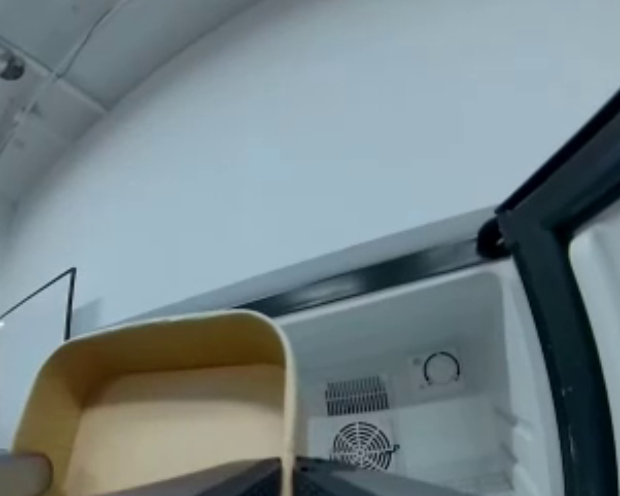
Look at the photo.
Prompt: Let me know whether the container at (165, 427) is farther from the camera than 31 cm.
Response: No

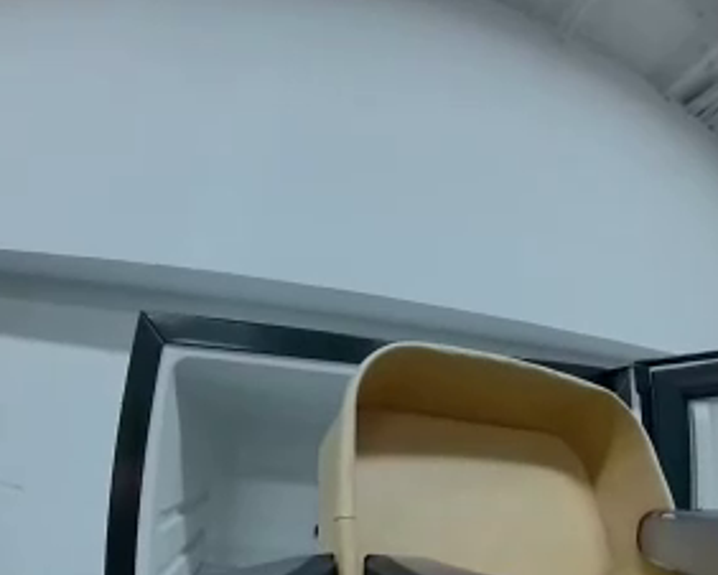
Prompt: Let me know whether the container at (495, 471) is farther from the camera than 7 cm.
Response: Yes

